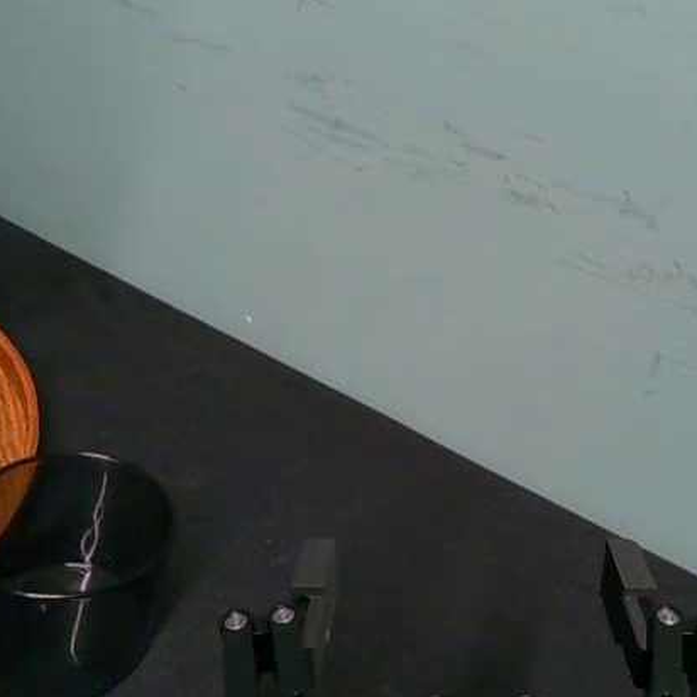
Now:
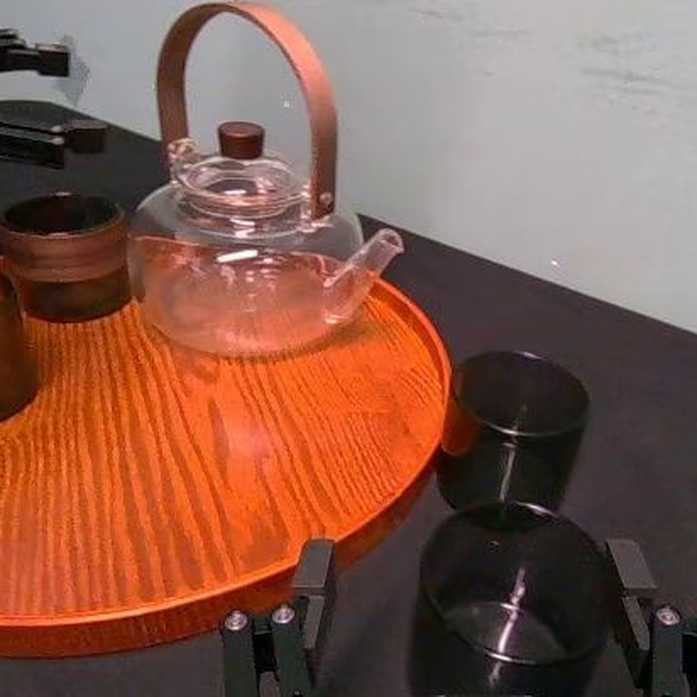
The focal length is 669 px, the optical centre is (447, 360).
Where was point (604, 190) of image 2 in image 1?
[303, 244]
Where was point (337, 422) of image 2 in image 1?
out of view
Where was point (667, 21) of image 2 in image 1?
[378, 70]
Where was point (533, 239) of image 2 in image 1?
[223, 287]
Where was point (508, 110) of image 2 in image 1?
[201, 134]
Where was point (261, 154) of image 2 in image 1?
out of view
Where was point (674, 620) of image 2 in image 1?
on the gripper
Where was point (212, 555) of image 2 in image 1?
out of view
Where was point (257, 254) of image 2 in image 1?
out of view
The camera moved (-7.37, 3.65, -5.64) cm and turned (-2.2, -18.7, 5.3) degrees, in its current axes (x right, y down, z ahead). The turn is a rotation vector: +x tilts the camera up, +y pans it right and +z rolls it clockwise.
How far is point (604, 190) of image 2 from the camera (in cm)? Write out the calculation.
Match in image 1: (303, 244)
Lens distortion: small
Corrected for the turn = (303, 244) rotated by (2.2, 18.7, -5.3) degrees = (512, 223)
Disparity in x = 512 - 604 = -92 px
Pixels from centre = 512 - 447 = 65 px
Depth = (focal length * move right - pixels from centre * move ahead) / disparity = (669 * (-7.37) - 65 * (-5.64)) / (-92) = (-4930.53 - (-366.6)) / (-92) = -4563.93 / (-92) = 49.6 cm
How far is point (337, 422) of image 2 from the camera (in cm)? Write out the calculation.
Match in image 1: out of view, so can't triangulate
Depth by eye ≈ 35.2 cm
